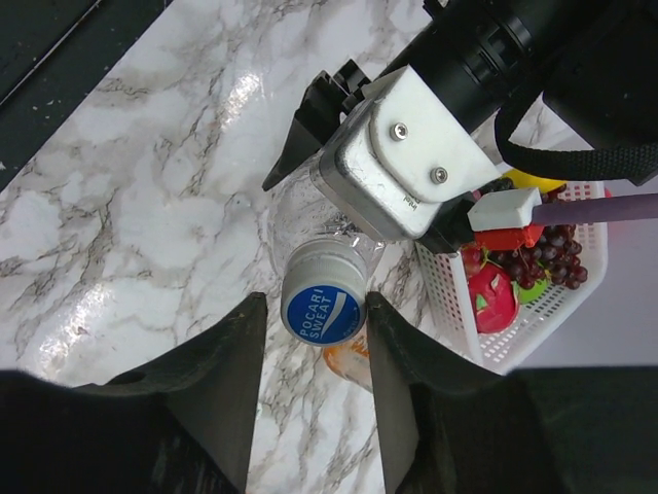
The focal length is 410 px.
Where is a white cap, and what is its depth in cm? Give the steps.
Location: (323, 292)
Edges: (322, 346), (325, 239)
Size in pixels = √((325 − 322)² + (346 − 239)²) = 107 px
Actual size ≈ 3.8 cm
Depth = focal length × actual size / size in pixels = 410 × 3.8 / 107 = 14.6 cm
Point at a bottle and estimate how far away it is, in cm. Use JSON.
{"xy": [325, 259], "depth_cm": 14.1}
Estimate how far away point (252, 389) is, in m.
0.122
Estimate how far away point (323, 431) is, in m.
0.502
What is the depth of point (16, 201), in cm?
31.1
